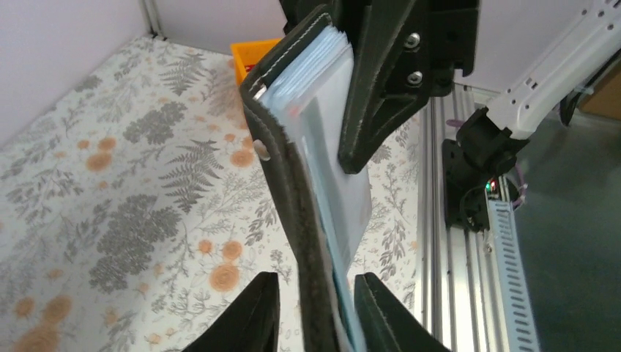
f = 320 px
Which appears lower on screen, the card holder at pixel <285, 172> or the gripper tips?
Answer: the gripper tips
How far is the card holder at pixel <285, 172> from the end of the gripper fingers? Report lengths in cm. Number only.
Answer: 3.9
